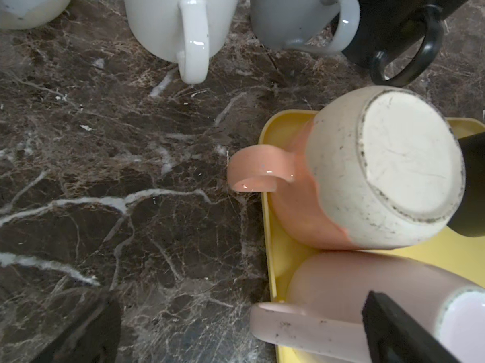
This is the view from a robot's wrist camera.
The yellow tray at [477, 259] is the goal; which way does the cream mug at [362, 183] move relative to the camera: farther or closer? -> farther
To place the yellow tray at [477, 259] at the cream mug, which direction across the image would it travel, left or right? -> left
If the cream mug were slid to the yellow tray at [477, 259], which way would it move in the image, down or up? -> down
